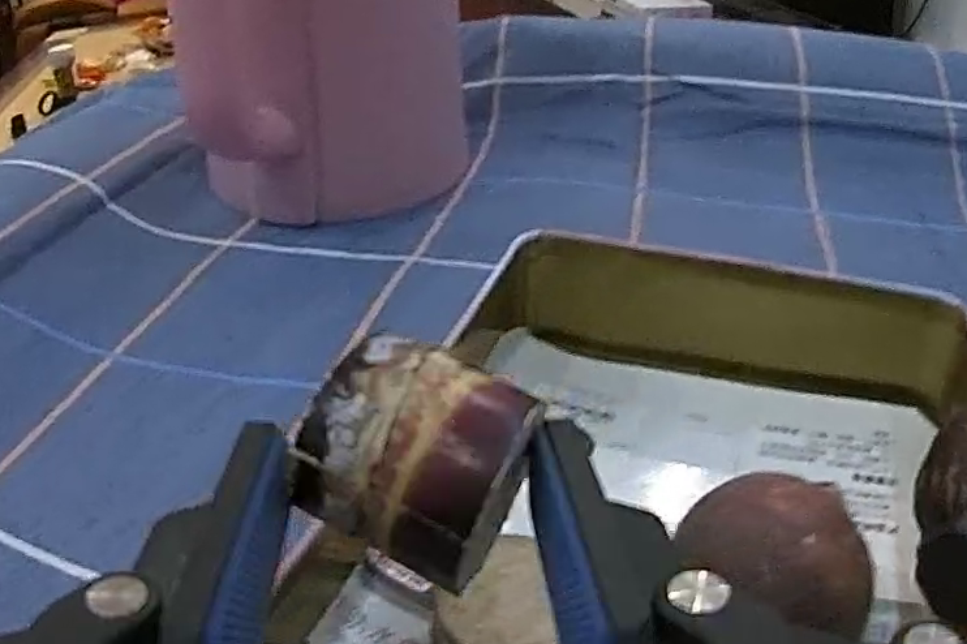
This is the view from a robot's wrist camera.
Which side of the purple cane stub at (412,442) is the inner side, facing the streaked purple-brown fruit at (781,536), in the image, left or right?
Right.
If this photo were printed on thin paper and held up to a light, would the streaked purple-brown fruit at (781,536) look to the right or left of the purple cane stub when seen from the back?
Left.
